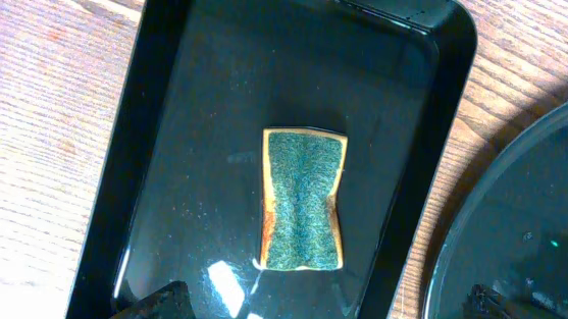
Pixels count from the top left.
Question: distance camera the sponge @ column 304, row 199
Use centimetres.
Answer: 21.9

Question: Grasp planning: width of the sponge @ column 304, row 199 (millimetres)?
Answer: 49

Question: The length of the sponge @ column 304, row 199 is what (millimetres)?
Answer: 95

